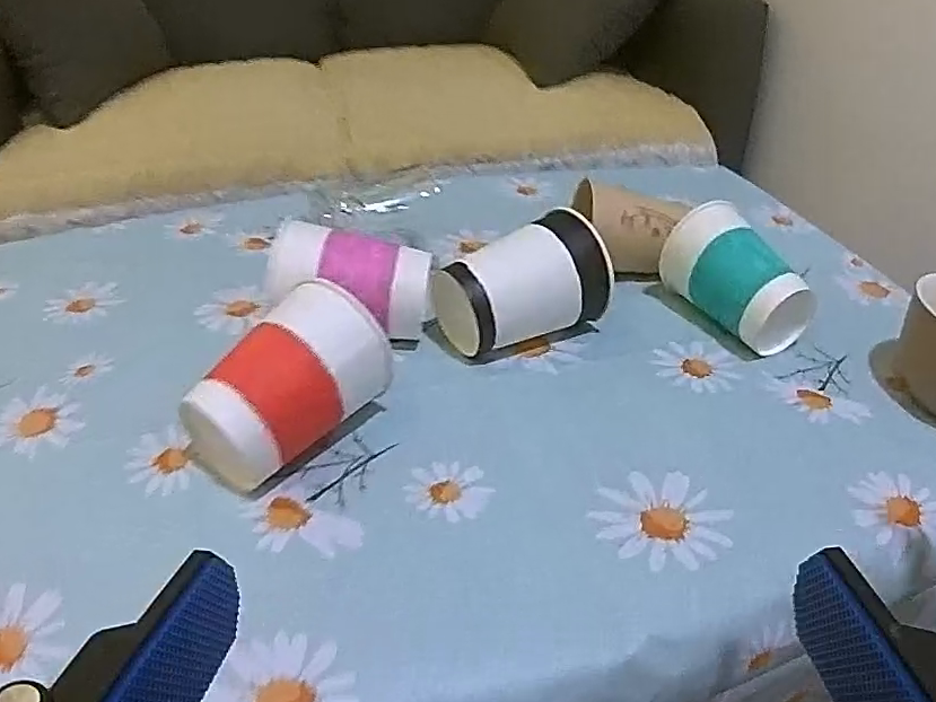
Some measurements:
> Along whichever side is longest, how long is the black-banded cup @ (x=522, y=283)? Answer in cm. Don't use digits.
Eleven centimetres.
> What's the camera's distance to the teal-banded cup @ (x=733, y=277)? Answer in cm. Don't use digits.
Forty-two centimetres.
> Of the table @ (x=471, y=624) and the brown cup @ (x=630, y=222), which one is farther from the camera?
The brown cup.
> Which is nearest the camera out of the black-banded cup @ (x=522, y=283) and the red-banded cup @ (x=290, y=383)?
The red-banded cup.
